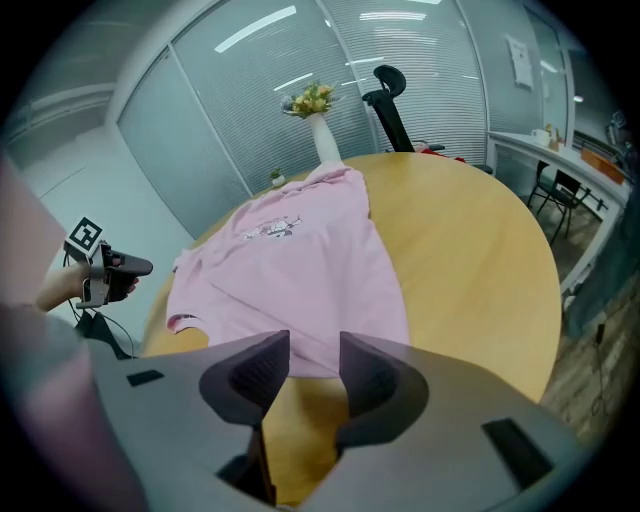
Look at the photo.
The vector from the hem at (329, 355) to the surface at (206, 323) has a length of 16 centimetres.
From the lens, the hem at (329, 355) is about 11 centimetres away.
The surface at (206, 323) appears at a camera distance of 16 centimetres.
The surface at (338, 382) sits 9 centimetres from the camera.
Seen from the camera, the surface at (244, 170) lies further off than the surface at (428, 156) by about 70 centimetres.
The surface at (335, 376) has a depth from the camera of 9 centimetres.
